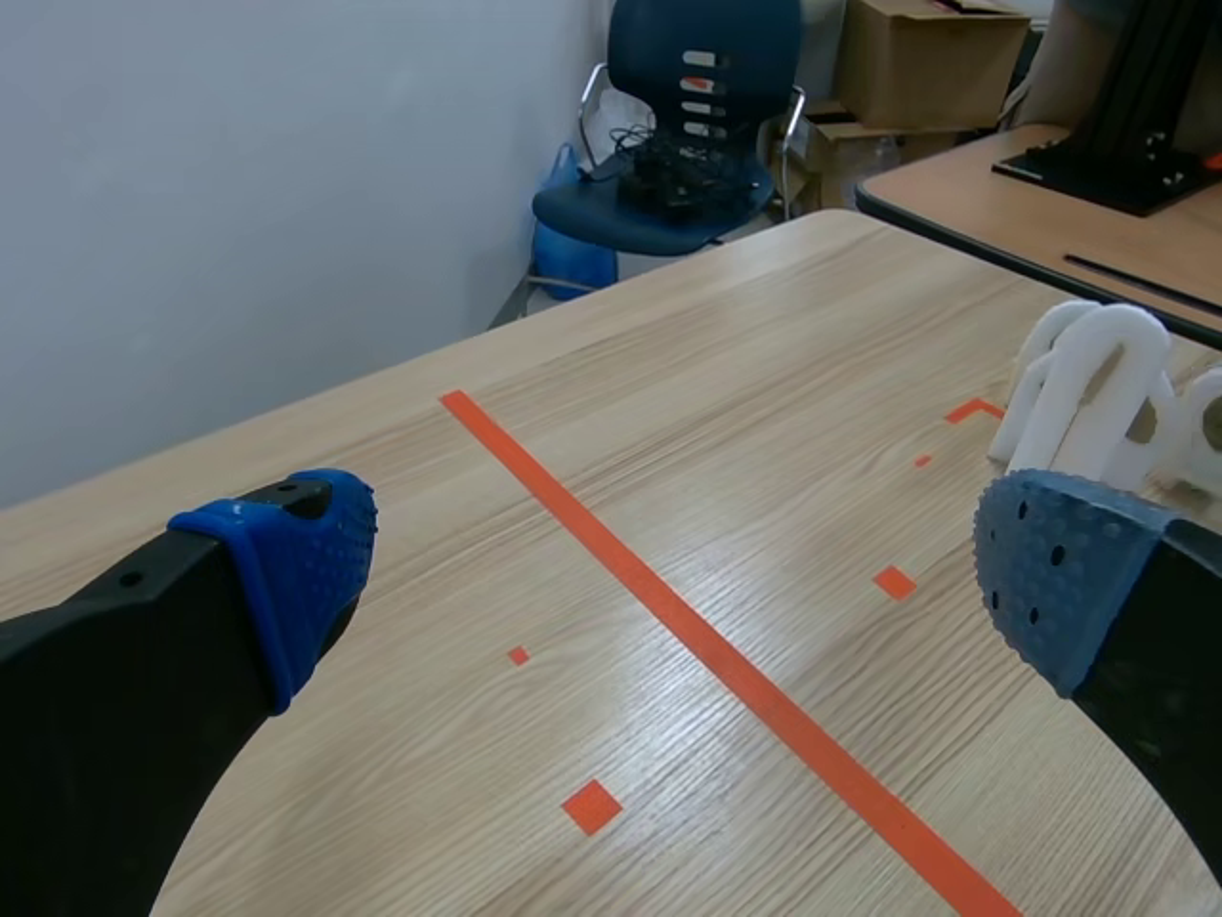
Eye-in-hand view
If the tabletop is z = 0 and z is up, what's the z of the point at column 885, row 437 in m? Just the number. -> 0.000
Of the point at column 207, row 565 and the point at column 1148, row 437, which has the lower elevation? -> point at column 1148, row 437
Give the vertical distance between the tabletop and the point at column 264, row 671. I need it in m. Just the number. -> 0.251
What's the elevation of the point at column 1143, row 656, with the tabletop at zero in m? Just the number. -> 0.262
